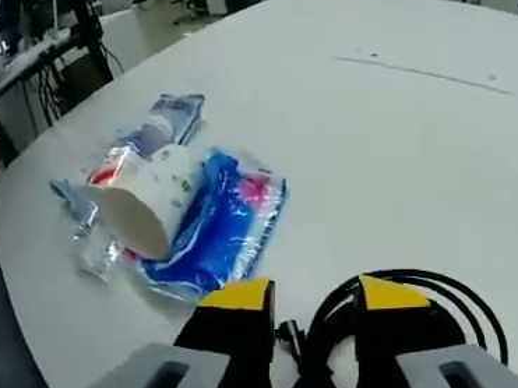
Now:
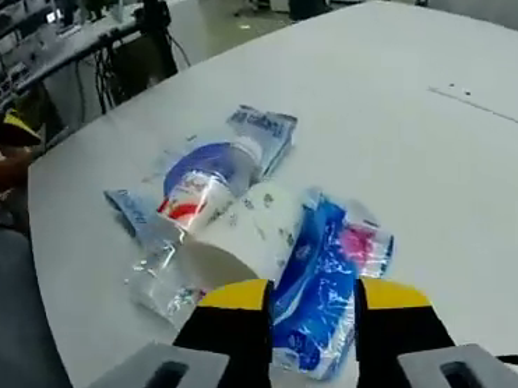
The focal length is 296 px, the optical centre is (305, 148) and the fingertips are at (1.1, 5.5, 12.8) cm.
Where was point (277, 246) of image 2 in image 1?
[171, 190]
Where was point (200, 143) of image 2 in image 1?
[127, 131]
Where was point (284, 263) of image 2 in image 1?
[181, 206]
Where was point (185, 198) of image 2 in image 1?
[105, 167]
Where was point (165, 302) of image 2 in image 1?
[97, 261]
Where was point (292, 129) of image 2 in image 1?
[200, 105]
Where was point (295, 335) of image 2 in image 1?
[200, 273]
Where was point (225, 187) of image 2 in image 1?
[137, 154]
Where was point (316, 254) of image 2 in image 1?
[209, 199]
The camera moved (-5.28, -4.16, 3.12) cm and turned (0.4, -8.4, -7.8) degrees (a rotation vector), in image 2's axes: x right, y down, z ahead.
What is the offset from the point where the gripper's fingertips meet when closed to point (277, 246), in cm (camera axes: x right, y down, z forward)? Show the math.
In image 1: (171, 190)
Lens distortion: significant, but it mostly cancels in the depth
With the camera's turn undone = (171, 190) rotated by (-0.4, 8.4, 7.8) degrees = (216, 175)
Disparity in y = 175 - 246 = -71 px
Pixels from centre = 175 - 148 = 27 px
Depth = (focal length * move down - pixels from centre * move ahead) / disparity = (296 * (-4.16) - 27 * 3.12) / (-71) = (-1231.36 - 84.24) / (-71) = -1315.6 / (-71) = 18.5 cm
Right of the camera ~ -1.8 cm
Down from the camera ~ 6.4 cm
From the fingertips = (right, down, depth) - fingertips = (-1.8, 6.4, 18.5) - (1.1, 5.5, 12.8) = (-2.9, 0.9, 5.7) cm
Between the fingers? no
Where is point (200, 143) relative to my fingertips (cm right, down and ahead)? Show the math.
In image 1: (127, 131)
Lens distortion: too large to triangulate
Depth by eye ~ 34.2 cm
Right of the camera ~ -12.7 cm
Down from the camera ~ -0.7 cm
From the fingertips = (right, down, depth) - fingertips = (-12.7, -0.7, 34.2) - (1.1, 5.5, 12.8) = (-13.8, -6.2, 21.4) cm
Between the fingers? no
